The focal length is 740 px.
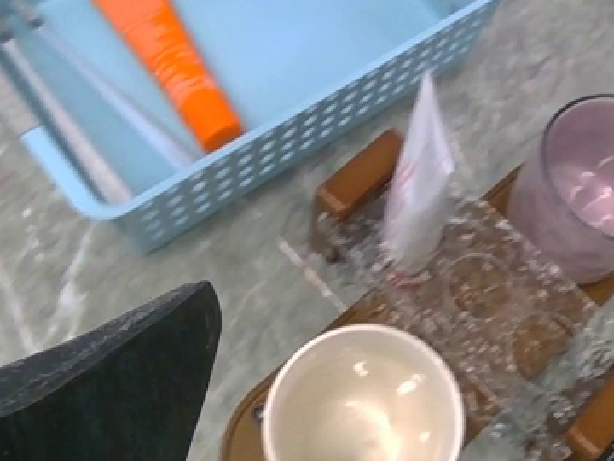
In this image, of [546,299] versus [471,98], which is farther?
[471,98]

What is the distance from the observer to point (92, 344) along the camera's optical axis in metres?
0.116

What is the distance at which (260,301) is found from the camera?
45.5 centimetres

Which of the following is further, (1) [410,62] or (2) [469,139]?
(2) [469,139]

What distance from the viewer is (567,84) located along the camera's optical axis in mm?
522

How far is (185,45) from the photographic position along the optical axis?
49.3cm

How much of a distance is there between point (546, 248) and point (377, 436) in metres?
0.137

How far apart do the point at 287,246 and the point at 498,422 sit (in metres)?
0.167

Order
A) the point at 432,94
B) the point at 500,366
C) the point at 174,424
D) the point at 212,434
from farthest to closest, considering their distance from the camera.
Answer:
the point at 212,434 → the point at 500,366 → the point at 432,94 → the point at 174,424

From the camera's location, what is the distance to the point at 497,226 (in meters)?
0.383

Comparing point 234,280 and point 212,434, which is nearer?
point 212,434

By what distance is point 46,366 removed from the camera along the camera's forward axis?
108mm

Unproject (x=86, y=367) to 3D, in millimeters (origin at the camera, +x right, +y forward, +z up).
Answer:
(-29, 106, -18)

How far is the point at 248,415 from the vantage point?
0.403 m

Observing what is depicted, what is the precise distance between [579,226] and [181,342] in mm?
273

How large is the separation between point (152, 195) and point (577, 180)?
0.836ft

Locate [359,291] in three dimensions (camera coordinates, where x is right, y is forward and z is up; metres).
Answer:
(0.034, 0.457, -0.037)

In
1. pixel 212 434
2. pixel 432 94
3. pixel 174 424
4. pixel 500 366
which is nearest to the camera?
pixel 174 424

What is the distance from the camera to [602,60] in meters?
0.532

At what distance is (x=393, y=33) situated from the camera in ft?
1.736

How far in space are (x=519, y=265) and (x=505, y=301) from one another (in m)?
0.021

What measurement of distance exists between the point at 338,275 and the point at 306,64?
0.154 metres

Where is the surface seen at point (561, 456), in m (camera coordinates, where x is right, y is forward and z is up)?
(0.123, 0.340, -0.109)
